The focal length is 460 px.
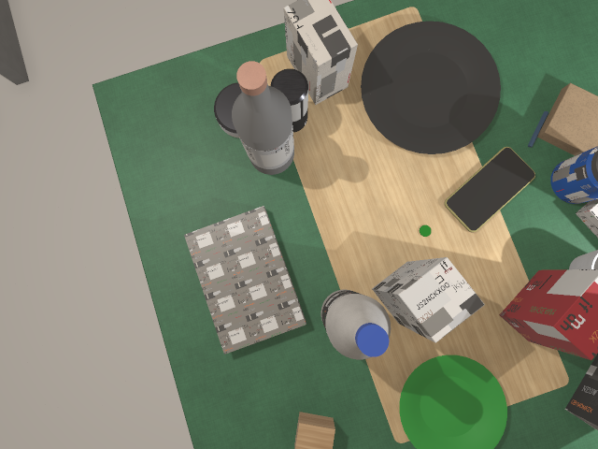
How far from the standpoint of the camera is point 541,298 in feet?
2.173

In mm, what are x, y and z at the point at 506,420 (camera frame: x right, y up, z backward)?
(318, -300, -722)

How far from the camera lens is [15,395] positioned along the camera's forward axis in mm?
1466

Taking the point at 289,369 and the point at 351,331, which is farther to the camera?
the point at 289,369

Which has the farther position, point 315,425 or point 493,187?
point 493,187

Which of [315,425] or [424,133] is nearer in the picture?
[315,425]

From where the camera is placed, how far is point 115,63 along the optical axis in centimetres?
158.0

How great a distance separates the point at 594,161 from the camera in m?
0.648

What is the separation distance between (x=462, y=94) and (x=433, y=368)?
0.441 m

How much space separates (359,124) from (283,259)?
0.839 feet

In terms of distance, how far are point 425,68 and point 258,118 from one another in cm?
37.5

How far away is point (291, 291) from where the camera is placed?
711 millimetres

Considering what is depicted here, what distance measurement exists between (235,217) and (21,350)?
117.8cm

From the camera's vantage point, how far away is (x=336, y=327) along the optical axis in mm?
533

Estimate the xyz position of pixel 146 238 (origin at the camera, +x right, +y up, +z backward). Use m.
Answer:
(-0.252, -0.024, -0.757)

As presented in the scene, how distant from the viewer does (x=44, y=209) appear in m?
1.529

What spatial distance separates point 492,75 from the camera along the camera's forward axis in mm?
765

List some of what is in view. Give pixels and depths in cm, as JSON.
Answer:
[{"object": "book", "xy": [245, 280], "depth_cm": 71.3}, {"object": "box", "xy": [571, 310], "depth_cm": 58.1}, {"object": "phone", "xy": [490, 189], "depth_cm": 75.2}]
